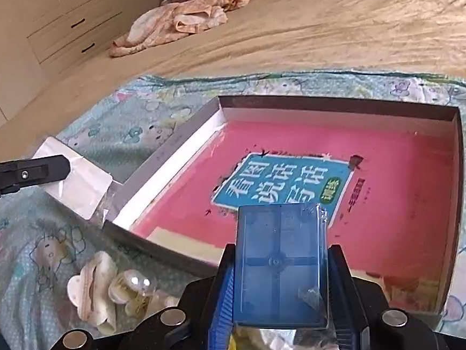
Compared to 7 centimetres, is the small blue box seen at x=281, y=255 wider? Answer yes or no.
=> no
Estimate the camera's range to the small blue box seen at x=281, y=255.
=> approx. 106 millimetres
